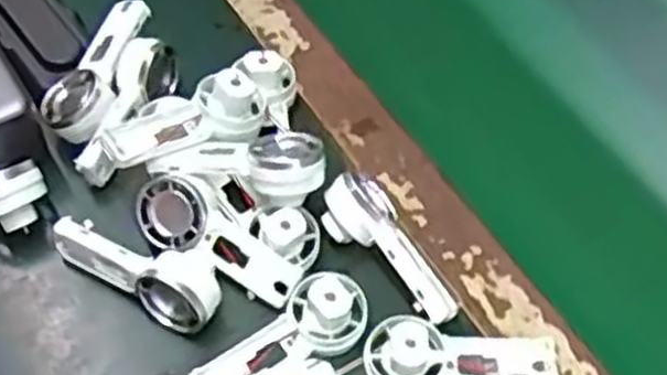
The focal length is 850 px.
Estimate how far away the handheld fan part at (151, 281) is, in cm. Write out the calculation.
Opposite edges: (59, 219), (211, 319)
True size ≈ 9.2 cm
Apparent size = √((211 − 59)² + (319 − 219)²) = 182 px
Depth = focal length × true size / apparent size = 850 × 9.2 / 182 = 43.0 cm
